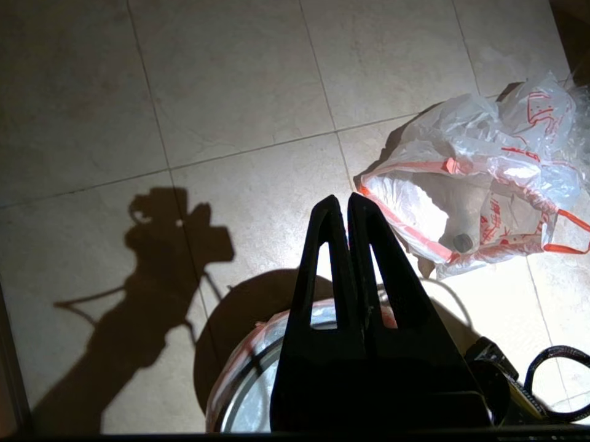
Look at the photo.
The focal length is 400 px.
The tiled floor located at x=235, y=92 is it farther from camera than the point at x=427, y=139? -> Yep.
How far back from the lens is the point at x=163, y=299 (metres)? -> 0.682 metres.
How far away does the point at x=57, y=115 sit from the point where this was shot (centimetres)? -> 70.4 centimetres.
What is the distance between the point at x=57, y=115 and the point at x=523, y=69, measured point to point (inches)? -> 33.0 inches.
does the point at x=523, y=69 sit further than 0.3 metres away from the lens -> Yep.
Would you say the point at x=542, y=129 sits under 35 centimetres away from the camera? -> Nope.
